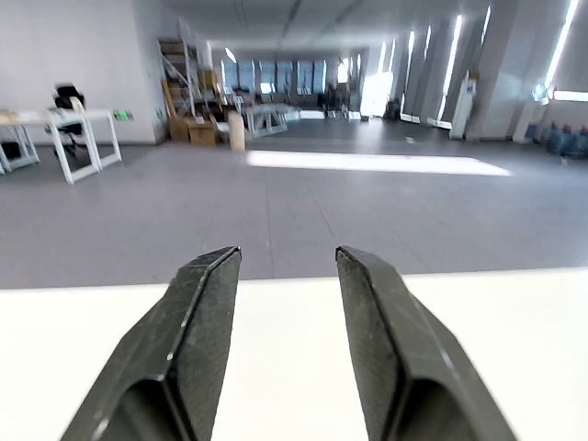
**Question:** Depth estimate for point [357, 369], please.
**Answer:** 7.6 centimeters

**Question:** Depth estimate for point [178, 313], please.
**Answer:** 6.1 centimeters

**Question:** Say how far point [178, 313] is from point [5, 424].
**Answer:** 35.9 centimeters

**Question:** Depth order question: does point [5, 424] come after point [355, 338] going away from the camera?
**Answer:** yep

**Question:** i need the depth for point [373, 297]
**Answer:** 6.6 centimeters

**Question:** Estimate how far from the lens point [224, 261] is.
**Answer:** 8.3 centimeters

